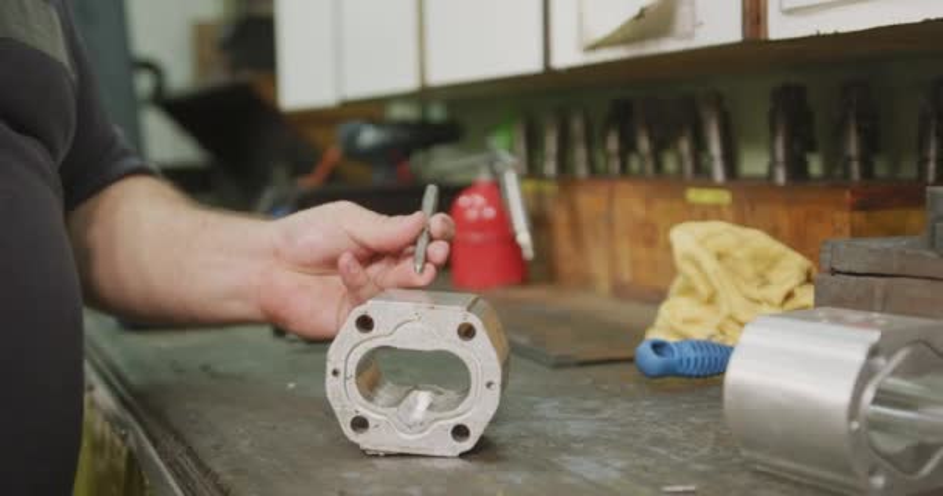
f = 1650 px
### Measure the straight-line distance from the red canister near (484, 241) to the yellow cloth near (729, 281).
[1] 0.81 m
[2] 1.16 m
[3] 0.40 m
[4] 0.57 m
4

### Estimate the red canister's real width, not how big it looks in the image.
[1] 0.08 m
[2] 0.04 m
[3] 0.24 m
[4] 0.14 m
1

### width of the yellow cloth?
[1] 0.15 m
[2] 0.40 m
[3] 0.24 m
1

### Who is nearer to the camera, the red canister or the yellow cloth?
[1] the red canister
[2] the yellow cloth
2

